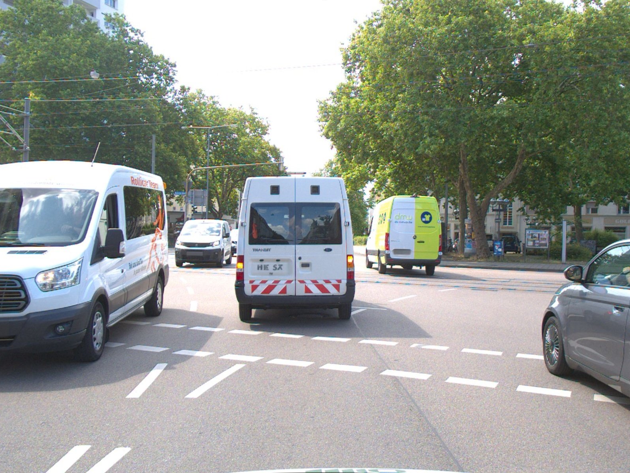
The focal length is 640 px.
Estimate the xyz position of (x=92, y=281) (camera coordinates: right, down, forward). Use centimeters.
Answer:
(-263, 51, 755)

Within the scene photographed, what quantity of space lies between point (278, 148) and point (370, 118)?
37.2 m

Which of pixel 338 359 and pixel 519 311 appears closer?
pixel 338 359

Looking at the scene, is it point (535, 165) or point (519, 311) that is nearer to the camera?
point (519, 311)

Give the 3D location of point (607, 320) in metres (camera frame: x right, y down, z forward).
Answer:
(2.67, 0.73, 5.76)

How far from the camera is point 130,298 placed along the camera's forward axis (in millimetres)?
8969

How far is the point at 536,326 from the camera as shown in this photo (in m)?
10.2

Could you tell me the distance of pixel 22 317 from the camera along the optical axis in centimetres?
690

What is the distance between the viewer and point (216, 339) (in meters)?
9.03

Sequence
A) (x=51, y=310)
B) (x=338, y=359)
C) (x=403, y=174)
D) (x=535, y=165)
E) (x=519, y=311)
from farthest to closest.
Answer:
(x=403, y=174) > (x=535, y=165) > (x=519, y=311) > (x=338, y=359) > (x=51, y=310)

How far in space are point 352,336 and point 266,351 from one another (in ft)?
4.90

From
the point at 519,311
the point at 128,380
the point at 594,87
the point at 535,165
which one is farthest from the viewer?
the point at 535,165

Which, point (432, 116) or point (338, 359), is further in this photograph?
point (432, 116)

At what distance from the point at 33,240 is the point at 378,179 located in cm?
5788

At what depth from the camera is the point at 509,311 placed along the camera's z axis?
12.1 m

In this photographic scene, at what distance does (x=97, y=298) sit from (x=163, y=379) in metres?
1.52

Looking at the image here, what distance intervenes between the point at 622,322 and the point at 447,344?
10.6ft

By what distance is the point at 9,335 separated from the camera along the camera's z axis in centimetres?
706

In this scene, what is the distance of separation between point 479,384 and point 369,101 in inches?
1539

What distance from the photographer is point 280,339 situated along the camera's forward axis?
8915mm

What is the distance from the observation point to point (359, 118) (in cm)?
3947

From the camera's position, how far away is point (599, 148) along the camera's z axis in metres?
35.0

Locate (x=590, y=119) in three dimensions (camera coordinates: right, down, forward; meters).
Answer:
(15.51, -6.30, 35.64)
